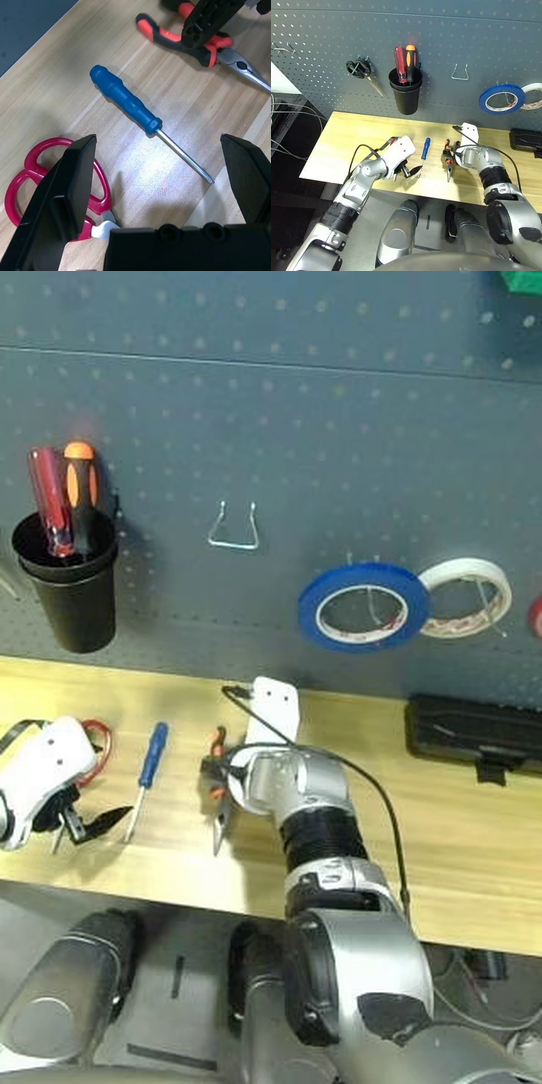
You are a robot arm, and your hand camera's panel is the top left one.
Tell me how far into the scene the screwdriver at (142, 116) sits, measured from the camera. [m] ~0.202 metres
Estimate the real-world distance between the screwdriver at (142, 116) and the spot at pixel (147, 158). [m] ~0.040 metres
How far does the spot at pixel (147, 158) lie from the point of view of this shot? [m] ~0.210 metres
I'm wondering how far the spot at pixel (73, 56) is from the spot at pixel (90, 252). [m] ~0.195 metres
How far away does the spot at pixel (4, 137) sit from the point where this was shot? [m] ~0.229 metres
